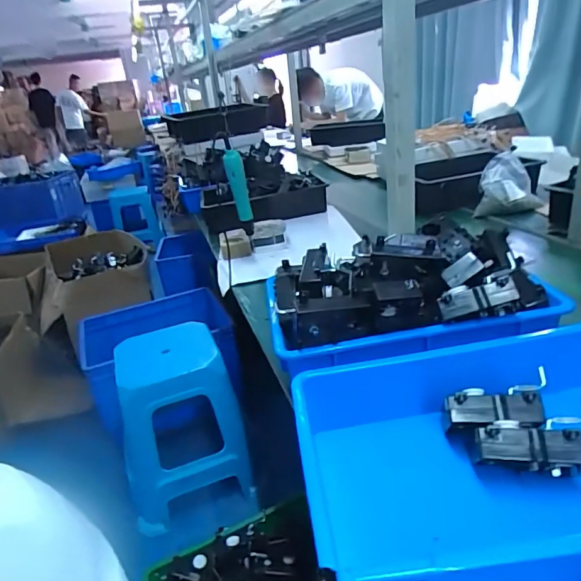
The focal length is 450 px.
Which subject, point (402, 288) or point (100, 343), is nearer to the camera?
point (402, 288)

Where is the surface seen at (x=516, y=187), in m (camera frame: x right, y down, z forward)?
(0.642, -0.293, 1.281)

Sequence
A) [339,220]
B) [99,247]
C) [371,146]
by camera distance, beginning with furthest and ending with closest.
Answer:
1. [99,247]
2. [371,146]
3. [339,220]

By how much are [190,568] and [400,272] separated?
0.799m

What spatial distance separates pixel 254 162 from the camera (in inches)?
70.01

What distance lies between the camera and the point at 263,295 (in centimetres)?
100.6

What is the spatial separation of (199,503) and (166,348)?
0.489 metres

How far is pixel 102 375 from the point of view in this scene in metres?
1.697

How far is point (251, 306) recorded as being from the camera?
985 millimetres

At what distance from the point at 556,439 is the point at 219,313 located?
1.459 meters

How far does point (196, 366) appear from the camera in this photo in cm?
124.5

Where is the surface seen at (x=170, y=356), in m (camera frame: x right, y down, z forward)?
(-0.358, 0.197, 1.332)

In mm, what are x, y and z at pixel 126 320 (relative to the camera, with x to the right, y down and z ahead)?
(-740, 135, 2006)

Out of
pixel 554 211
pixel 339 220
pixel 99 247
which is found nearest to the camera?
pixel 554 211

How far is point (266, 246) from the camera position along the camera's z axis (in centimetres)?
123.6

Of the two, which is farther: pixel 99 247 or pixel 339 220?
pixel 99 247

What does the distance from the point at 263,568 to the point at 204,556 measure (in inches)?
5.89

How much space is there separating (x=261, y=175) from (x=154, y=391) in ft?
2.940

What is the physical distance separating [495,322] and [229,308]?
47.59 inches

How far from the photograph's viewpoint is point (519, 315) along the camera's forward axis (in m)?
0.613

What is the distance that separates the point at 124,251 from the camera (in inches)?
98.70

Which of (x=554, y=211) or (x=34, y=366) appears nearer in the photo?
(x=554, y=211)

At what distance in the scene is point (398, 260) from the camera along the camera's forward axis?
654 millimetres
